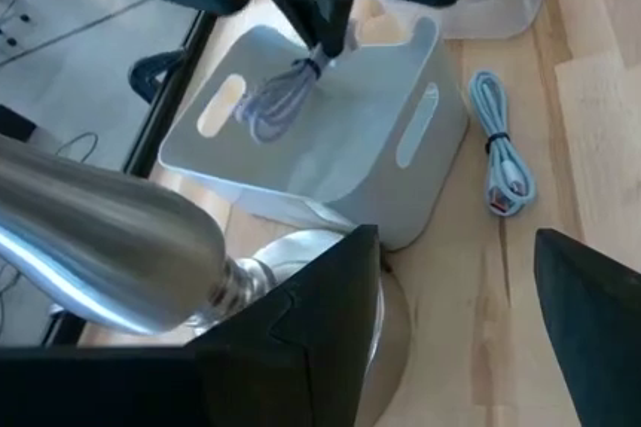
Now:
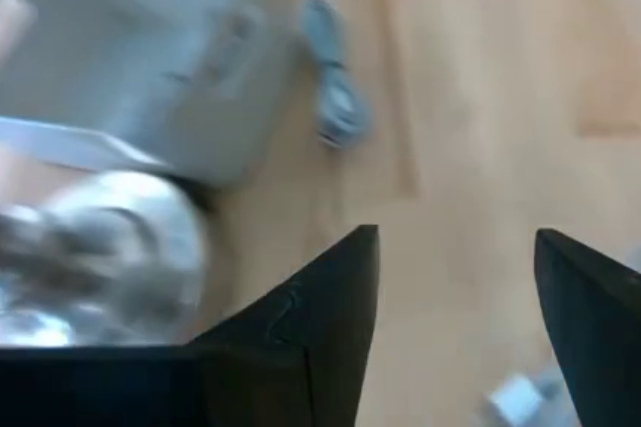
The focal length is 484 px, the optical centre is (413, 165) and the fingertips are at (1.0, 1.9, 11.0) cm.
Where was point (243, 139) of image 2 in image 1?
[417, 204]
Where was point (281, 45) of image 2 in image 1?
[455, 118]
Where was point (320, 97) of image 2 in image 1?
[490, 168]
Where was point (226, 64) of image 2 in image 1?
[410, 138]
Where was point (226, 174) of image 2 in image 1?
[401, 236]
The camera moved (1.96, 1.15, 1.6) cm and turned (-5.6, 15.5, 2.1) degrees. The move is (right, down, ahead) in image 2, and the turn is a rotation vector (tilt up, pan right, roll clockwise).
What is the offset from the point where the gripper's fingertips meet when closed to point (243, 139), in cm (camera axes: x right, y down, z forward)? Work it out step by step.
In image 1: (417, 204)
Lens distortion: small
Without the rotation = (417, 204) rotated by (5.6, -15.5, -2.1) degrees = (284, 159)
Shift in x = 284 − 243 = 41 px
Pixels from centre = 284 − 413 = -129 px
Depth = (focal length × move right − pixels from centre × move ahead) ÷ shift = (484 × 1.96 − (-129) × 1.6) ÷ 41 = (948.64 − (-206.4)) ÷ 41 = 1155.04 ÷ 41 = 28.2 cm
Right of the camera = (x − centre x) × depth ÷ focal length = (243 − 413) × 28.2 ÷ 484 = -9.9 cm
Down from the camera = (y − centre y) × depth ÷ focal length = (139 − 165) × 28.2 ÷ 484 = -1.5 cm
From the fingertips = (right, down, depth) − fingertips = (-9.9, -1.5, 28.2) − (1.0, 1.9, 11.0) = (-10.9, -3.4, 17.2) cm
Between the fingers? no
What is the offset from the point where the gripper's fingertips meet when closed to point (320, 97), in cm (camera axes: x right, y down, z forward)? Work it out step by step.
In image 1: (490, 168)
Lens distortion: small
Without the rotation = (490, 168) rotated by (5.6, -15.5, -2.1) degrees = (357, 120)
Shift in x = 357 − 320 = 37 px
Pixels from centre = 357 − 413 = -56 px
Depth = (focal length × move right − pixels from centre × move ahead) ÷ shift = (484 × 1.96 − (-56) × 1.6) ÷ 37 = (948.64 − (-89.6)) ÷ 37 = 1038.24 ÷ 37 = 28.1 cm
Right of the camera = (x − centre x) × depth ÷ focal length = (320 − 413) × 28.1 ÷ 484 = -5.4 cm
Down from the camera = (y − centre y) × depth ÷ focal length = (97 − 165) × 28.1 ÷ 484 = -3.9 cm
From the fingertips = (right, down, depth) − fingertips = (-5.4, -3.9, 28.1) − (1.0, 1.9, 11.0) = (-6.4, -5.8, 17.1) cm
Between the fingers? no
